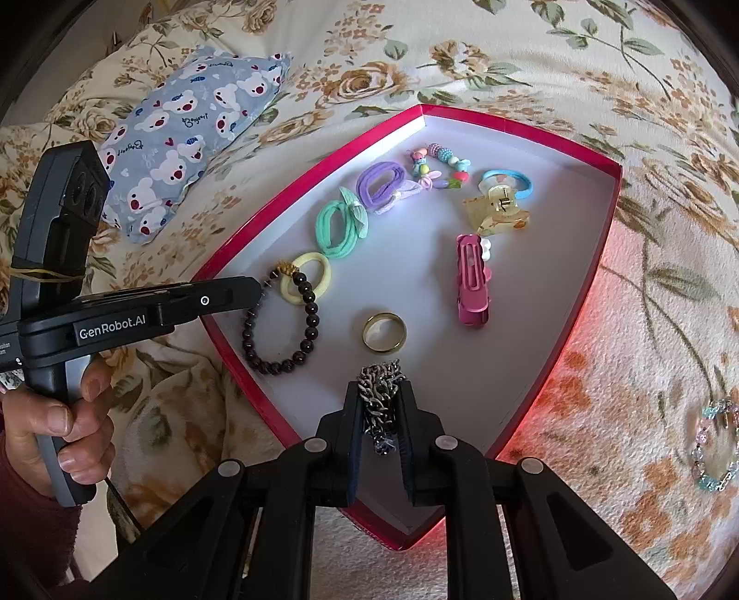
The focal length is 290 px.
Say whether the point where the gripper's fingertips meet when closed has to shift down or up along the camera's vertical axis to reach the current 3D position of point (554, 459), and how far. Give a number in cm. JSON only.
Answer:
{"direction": "down", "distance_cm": 2.4}

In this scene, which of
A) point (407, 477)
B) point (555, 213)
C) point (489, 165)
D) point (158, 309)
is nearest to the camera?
point (407, 477)

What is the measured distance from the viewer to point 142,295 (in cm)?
9.6

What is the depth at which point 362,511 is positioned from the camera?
8.8cm

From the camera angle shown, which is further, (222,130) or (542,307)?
(222,130)

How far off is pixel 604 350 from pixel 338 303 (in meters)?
0.15

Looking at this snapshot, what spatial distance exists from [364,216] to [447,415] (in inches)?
5.19

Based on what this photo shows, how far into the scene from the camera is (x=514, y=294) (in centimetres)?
14.0

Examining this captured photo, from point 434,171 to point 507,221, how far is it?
0.08 meters

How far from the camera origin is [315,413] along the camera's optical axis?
0.446ft

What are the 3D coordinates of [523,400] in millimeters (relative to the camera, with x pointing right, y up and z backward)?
(63, -36, -105)

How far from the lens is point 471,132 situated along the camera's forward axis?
0.23 meters

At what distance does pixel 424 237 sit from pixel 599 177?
0.17m

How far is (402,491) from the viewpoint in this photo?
0.347 ft

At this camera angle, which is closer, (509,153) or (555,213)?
(555,213)

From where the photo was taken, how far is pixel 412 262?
0.555 feet

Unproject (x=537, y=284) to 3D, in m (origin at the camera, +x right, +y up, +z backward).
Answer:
(0.090, 0.018, -0.138)

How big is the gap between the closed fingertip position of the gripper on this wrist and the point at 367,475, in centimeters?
3.9

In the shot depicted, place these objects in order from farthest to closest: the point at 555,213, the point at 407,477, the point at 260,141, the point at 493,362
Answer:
the point at 260,141 > the point at 555,213 > the point at 493,362 > the point at 407,477

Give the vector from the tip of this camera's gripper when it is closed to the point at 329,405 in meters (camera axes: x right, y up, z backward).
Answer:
(-0.024, -0.008, -0.007)

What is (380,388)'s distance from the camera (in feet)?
0.39

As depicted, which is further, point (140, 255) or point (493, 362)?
point (140, 255)

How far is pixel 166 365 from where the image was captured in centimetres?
22.0

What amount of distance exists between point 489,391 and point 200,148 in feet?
2.08

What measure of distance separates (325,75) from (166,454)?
2.128 ft

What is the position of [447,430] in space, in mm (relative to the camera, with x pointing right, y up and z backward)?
(32, -50, -115)

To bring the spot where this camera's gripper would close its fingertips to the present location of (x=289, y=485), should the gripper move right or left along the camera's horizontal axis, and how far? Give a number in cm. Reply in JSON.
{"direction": "left", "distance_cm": 2.3}
